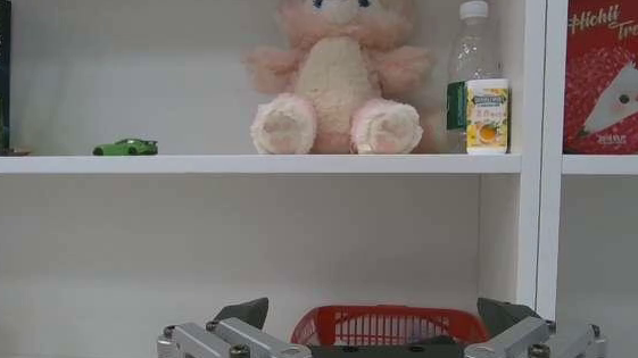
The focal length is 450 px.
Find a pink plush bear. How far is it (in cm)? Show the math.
Location: (345, 21)
Edge pixels: (247, 59), (430, 57)
Size in pixels = sqrt((430 - 247)^2 + (59 - 57)^2) = 183 px
Real size ≈ 23.5 cm
Distance = focal length * real size / size in pixels = 450 * 23.5 / 183 = 57.8 cm
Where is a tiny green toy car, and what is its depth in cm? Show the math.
Location: (125, 147)
Edge pixels: (96, 147), (157, 147)
Size in pixels = 157 - 96 = 61 px
Real size ≈ 7.8 cm
Distance = focal length * real size / size in pixels = 450 * 7.8 / 61 = 57.5 cm
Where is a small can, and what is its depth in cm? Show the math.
Location: (487, 128)
Edge pixels: (466, 116), (508, 116)
Size in pixels = 508 - 466 = 42 px
Real size ≈ 4.3 cm
Distance = focal length * real size / size in pixels = 450 * 4.3 / 42 = 46.1 cm
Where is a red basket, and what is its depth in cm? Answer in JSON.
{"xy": [330, 325], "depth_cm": 69.0}
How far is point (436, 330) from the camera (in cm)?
68.5
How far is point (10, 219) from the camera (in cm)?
77.0
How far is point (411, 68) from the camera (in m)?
0.56
